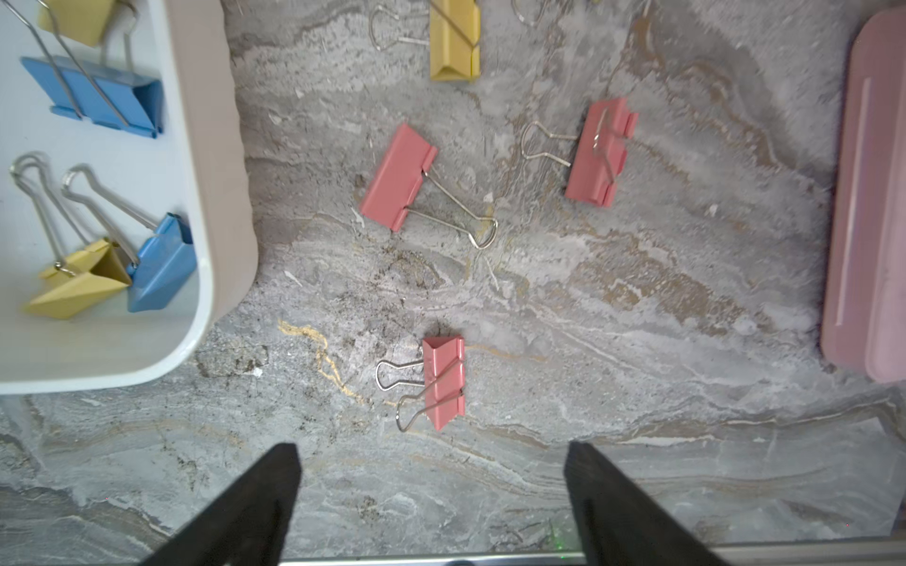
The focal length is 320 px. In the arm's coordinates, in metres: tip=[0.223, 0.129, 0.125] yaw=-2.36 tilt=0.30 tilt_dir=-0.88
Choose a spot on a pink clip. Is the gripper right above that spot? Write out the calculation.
Pink clip: at (443, 382)
Where the gripper would land: (431, 331)
Offset right in the picture ≈ 0.007 m
Offset up in the picture ≈ -0.027 m
Picture right, in the arm's axes = (cos(yaw), sin(yaw)) = (cos(-2.36), sin(-2.36)) = (-0.710, -0.704)
Picture up, in the arm's axes = (-sin(yaw), cos(yaw)) = (0.704, -0.710)
Move = offset right × picture right + offset up × picture up = 0.007 × (-0.710, -0.704) + (-0.027) × (0.704, -0.710) = (-0.024, 0.014) m
Goal = tip + move = (0.223, 0.129) + (-0.024, 0.014) = (0.199, 0.143) m
Length of the move = √((-0.024)² + 0.014²) = 0.028 m
Lined up (within 0.02 m)? 0.028 ≥ 0.02, so no
